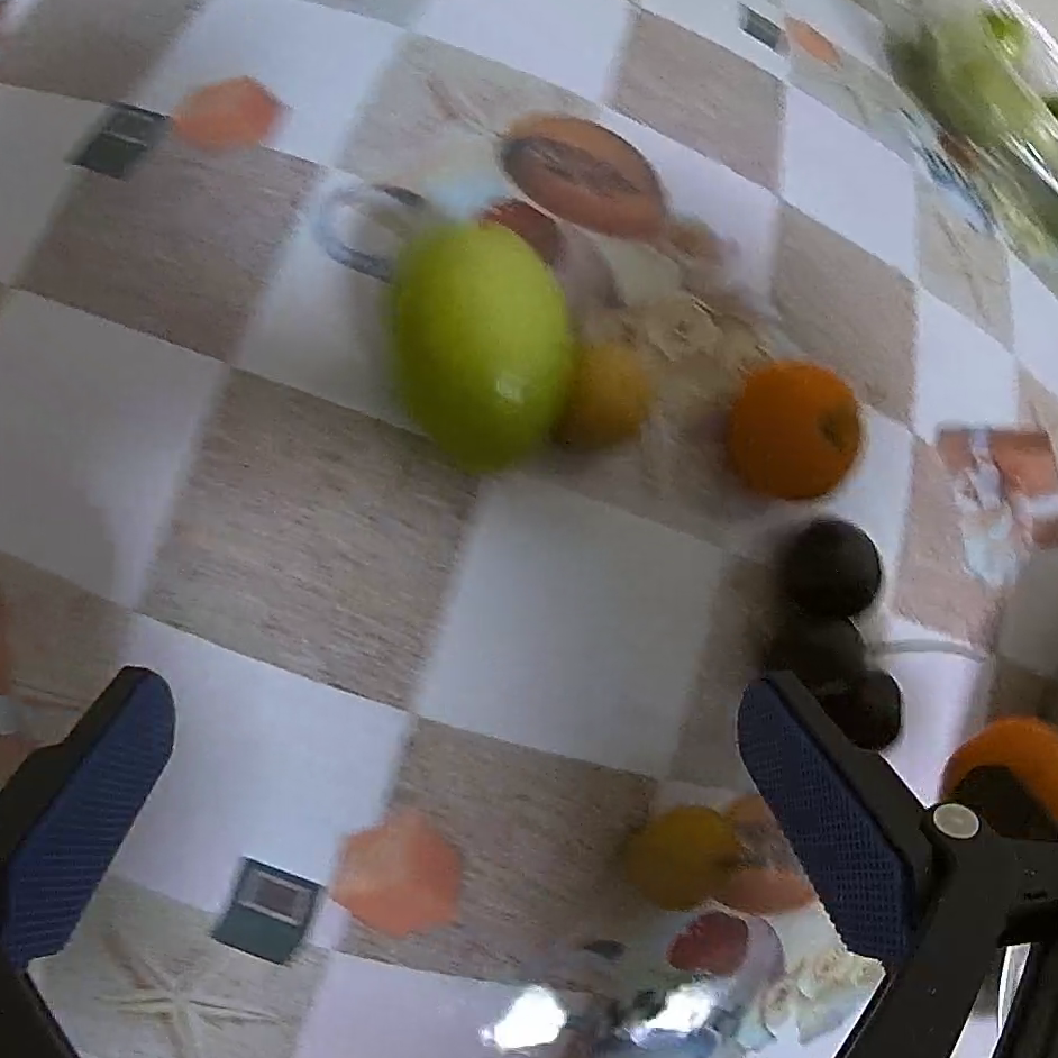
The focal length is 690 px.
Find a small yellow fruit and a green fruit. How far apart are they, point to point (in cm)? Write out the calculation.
Small yellow fruit: at (611, 386), depth ≈ 15.1 cm
Green fruit: at (481, 326), depth ≈ 13.3 cm
Difference in the image plane ≈ 3.1 cm
Depth difference = 15.1 − 13.3 = 1.8 cm
Straight-line distance = √(difference in the image plane² + depth difference²) = √(3.1² + 1.8²) = 3.6 cm
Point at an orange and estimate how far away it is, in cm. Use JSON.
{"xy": [792, 427], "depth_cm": 15.0}
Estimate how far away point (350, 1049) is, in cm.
12.4
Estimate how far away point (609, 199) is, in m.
0.185
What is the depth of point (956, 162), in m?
0.234
